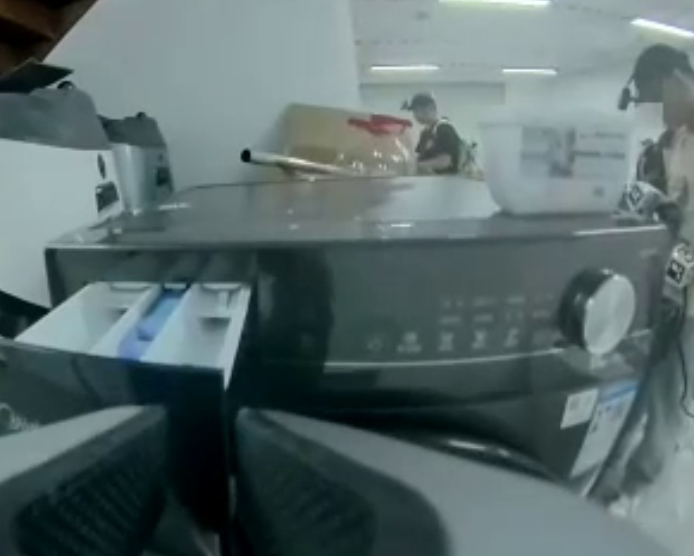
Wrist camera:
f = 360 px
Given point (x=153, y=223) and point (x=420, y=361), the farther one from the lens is point (x=153, y=223).
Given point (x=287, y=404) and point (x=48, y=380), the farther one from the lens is point (x=287, y=404).
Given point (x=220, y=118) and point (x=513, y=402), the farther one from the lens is point (x=220, y=118).
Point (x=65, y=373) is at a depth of 98 millimetres.
